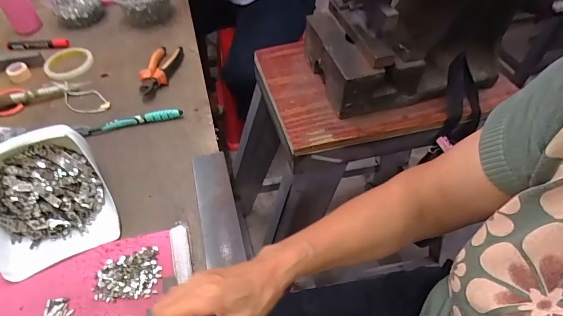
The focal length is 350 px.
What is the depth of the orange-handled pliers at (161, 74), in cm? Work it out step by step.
Edge pixels: (178, 46), (143, 96)
Real size across the line of sight ≈ 11.7 cm
Apparent size = √((178 - 143)² + (96 - 46)²) = 61 px
Distance from the camera = focal length · real size / apparent size = 350 · 11.7 / 61 = 67.1 cm
